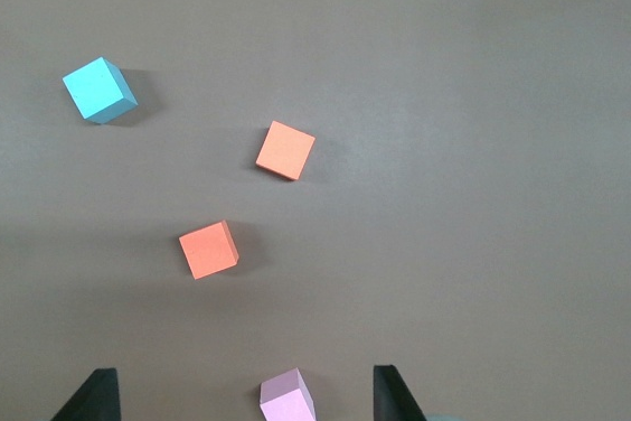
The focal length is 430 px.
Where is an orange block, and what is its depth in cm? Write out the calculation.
Location: (286, 148)
Opposite edges: (276, 173), (294, 128)
Size in pixels = √((294 - 276)² + (173 - 128)²) = 48 px
Physical size ≈ 6.2 cm
Distance from the camera = focal length · physical size / size in pixels = 430 · 6.2 / 48 = 55.5 cm
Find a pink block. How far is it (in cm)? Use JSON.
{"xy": [286, 402], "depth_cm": 58.2}
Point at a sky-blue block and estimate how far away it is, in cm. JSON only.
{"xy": [97, 86], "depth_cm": 55.0}
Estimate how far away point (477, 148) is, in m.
0.621
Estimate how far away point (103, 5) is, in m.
0.602
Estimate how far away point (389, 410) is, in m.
0.127
